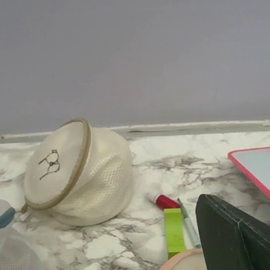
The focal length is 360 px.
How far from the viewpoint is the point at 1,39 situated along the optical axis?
612 mm

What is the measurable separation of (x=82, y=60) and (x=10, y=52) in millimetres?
128

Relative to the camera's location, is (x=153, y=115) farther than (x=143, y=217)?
Yes

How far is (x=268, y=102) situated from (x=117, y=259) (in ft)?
1.390

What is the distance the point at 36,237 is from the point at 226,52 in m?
0.445

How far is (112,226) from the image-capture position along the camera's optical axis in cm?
53.7

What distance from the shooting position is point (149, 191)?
0.566m

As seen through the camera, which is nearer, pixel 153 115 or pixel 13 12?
pixel 13 12

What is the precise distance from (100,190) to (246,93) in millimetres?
351

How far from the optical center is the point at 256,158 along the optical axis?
558 mm

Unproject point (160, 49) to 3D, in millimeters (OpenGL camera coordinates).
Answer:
(42, 147, -631)

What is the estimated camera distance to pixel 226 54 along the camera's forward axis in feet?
2.099

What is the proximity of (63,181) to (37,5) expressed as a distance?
291 mm

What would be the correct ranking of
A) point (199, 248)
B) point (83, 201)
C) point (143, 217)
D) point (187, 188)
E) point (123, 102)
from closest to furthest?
point (199, 248)
point (83, 201)
point (143, 217)
point (187, 188)
point (123, 102)

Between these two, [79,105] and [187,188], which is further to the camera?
[79,105]

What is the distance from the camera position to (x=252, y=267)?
95 millimetres

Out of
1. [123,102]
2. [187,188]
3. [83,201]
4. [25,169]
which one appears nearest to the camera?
[83,201]

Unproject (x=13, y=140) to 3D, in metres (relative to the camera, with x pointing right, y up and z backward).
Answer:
(-0.253, -0.013, -0.721)

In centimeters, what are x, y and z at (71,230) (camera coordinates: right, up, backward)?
(-9.9, -14.8, -53.6)

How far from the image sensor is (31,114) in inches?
28.12

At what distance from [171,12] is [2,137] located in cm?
41.4

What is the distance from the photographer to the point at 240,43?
62.7 centimetres

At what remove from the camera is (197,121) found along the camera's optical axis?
2.397 feet
